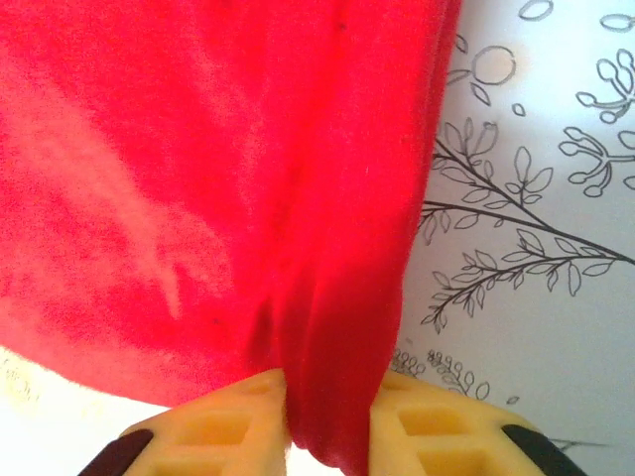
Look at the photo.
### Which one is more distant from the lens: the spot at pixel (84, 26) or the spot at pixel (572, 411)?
spot at pixel (84, 26)

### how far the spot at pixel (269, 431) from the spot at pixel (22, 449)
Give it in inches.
6.3

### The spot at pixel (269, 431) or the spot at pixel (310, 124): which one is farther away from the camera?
spot at pixel (310, 124)

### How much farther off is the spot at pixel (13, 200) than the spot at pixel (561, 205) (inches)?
2.1

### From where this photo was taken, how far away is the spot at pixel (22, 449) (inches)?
6.2

